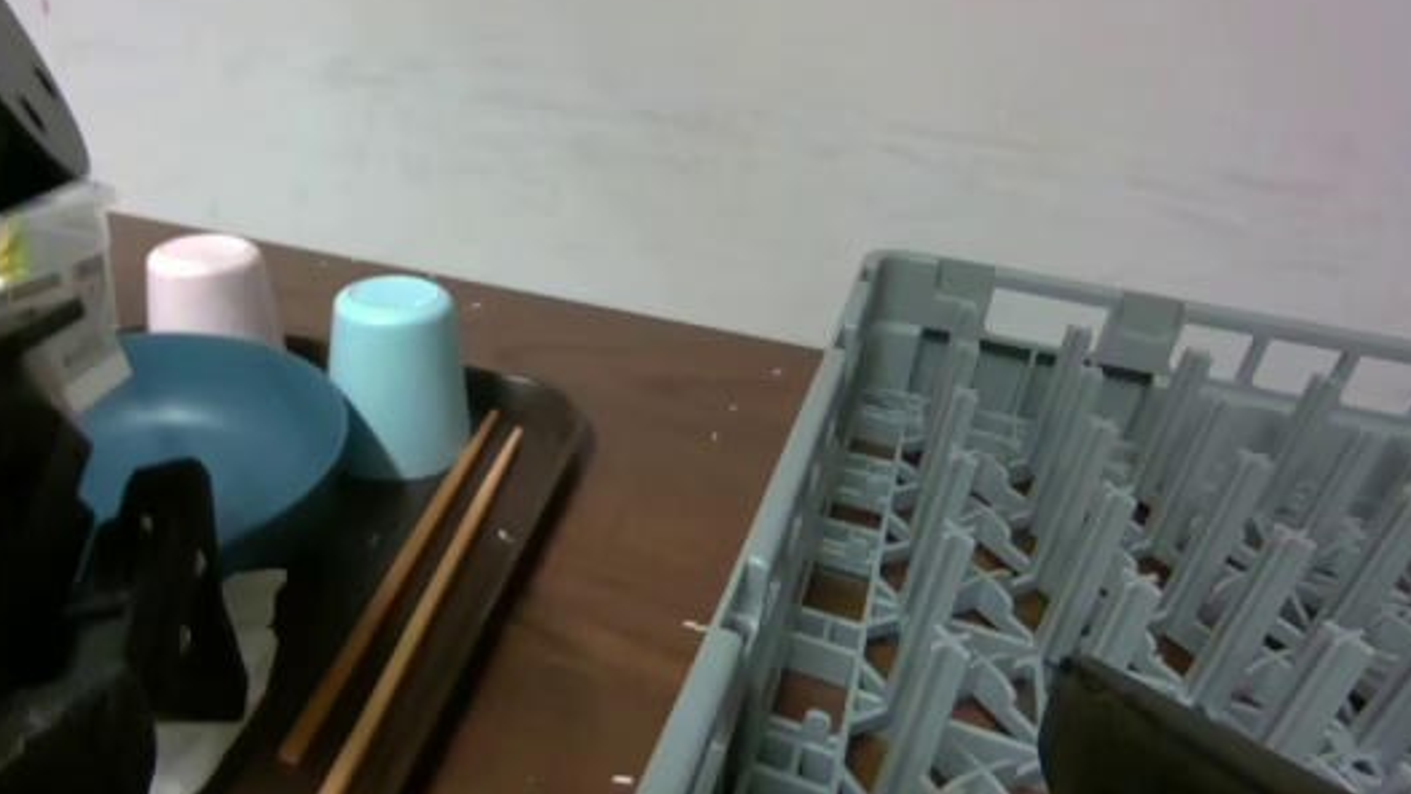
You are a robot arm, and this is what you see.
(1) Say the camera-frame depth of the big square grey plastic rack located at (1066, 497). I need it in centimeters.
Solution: 36.7 cm
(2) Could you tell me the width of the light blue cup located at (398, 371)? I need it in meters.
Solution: 0.060 m
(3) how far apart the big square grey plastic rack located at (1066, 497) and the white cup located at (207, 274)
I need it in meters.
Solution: 0.416 m
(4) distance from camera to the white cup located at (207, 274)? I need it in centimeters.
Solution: 43.9 cm
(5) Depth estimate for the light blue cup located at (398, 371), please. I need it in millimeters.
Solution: 407 mm
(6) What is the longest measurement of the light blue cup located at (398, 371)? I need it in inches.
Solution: 3.9 in
